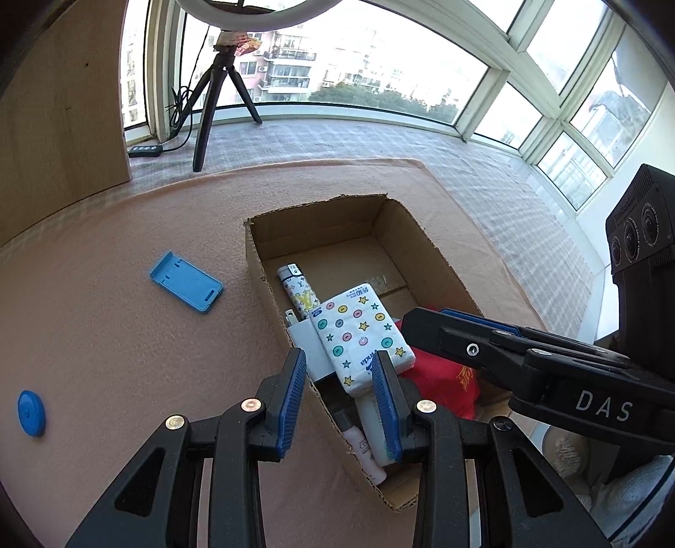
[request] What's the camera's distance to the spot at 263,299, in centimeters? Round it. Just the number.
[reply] 22
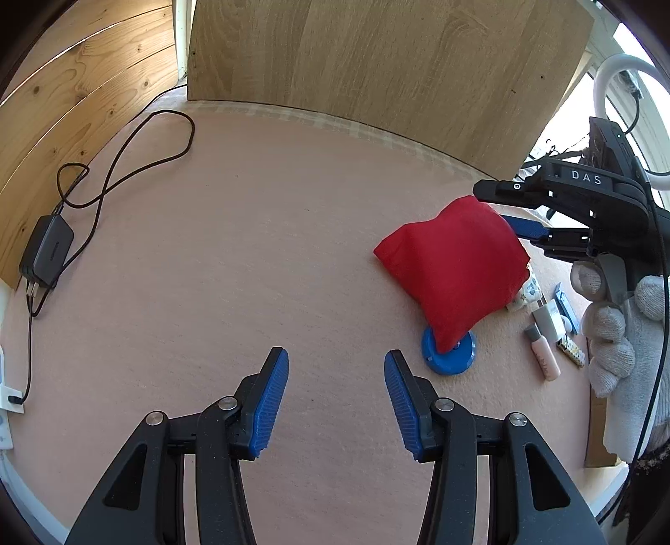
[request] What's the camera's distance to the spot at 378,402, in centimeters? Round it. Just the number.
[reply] 17
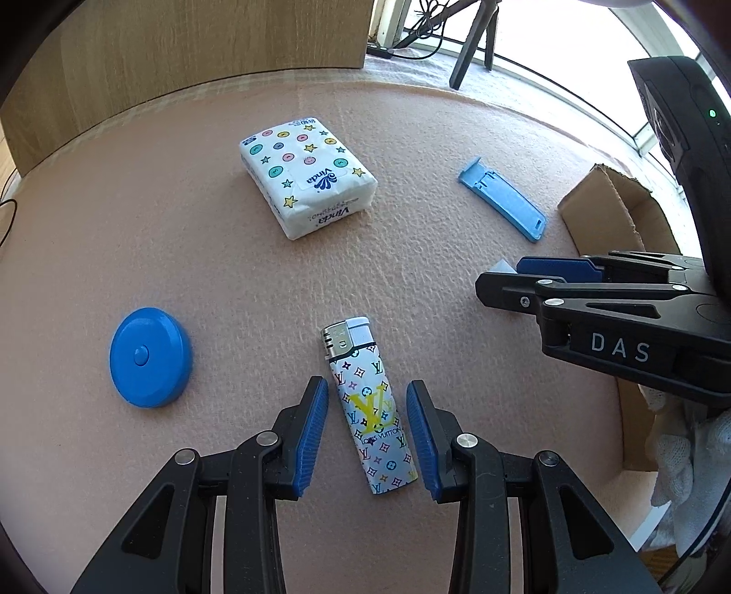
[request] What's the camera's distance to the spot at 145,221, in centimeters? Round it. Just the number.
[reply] 13
